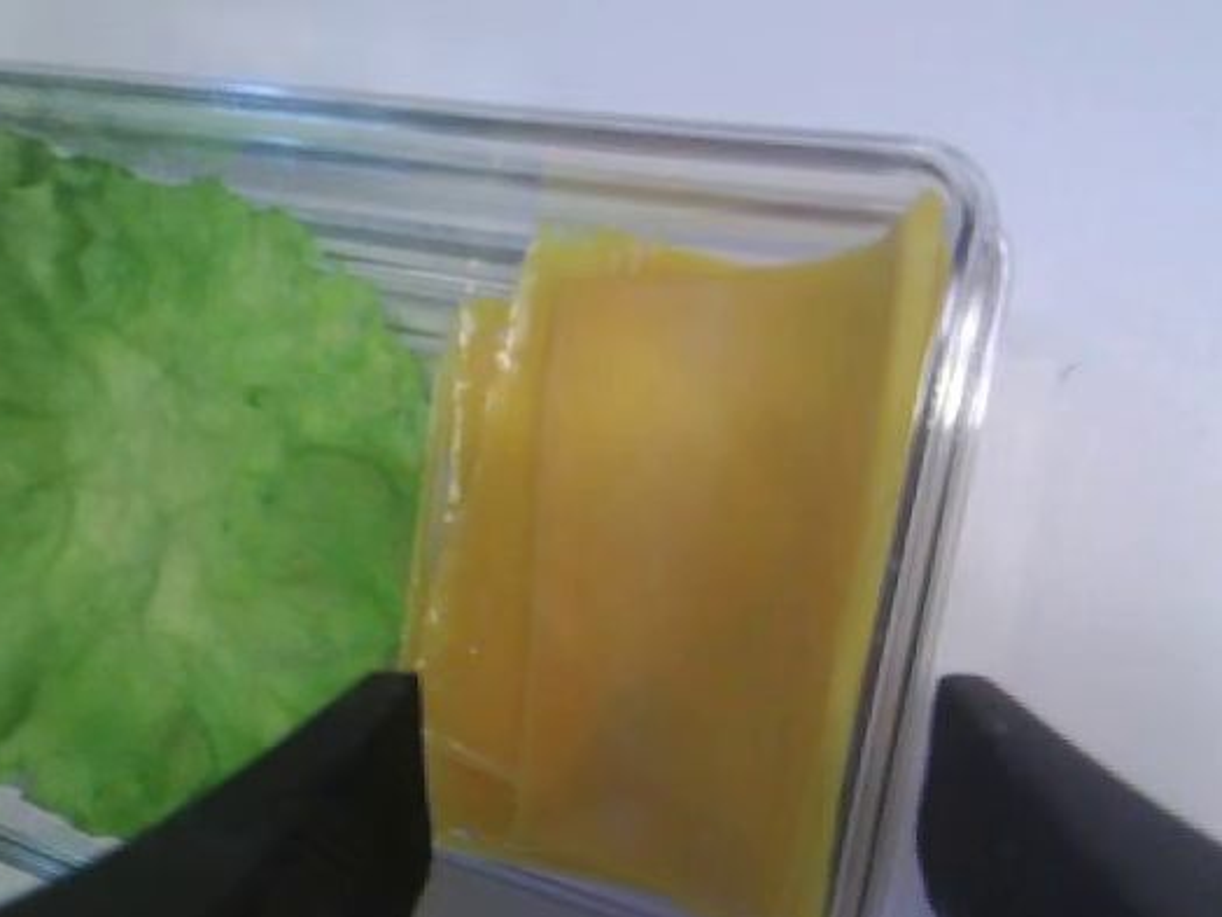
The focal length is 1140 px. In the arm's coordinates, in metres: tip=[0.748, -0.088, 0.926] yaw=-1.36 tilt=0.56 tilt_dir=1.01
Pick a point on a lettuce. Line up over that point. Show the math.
Lettuce: at (176, 409)
Spot straight below the gripper: (751, 722)
Offset right in the picture ≈ -0.117 m
Offset up in the picture ≈ 0.046 m
Picture right, in the arm's axes = (cos(yaw), sin(yaw)) = (cos(-1.36), sin(-1.36)) = (0.209, -0.978)
Picture up, in the arm's axes = (-sin(yaw), cos(yaw)) = (0.978, 0.209)
Move = offset right * picture right + offset up * picture up = -0.117 * (0.209, -0.978) + 0.046 * (0.978, 0.209) = (0.021, 0.124) m
New position = tip + move = (0.748, -0.088) + (0.021, 0.124) = (0.769, 0.036) m
Length of the move = sqrt(0.021^2 + 0.124^2) = 0.126 m
Lined up to begin with (within 0.02 m)? 0.126 >= 0.02, so no
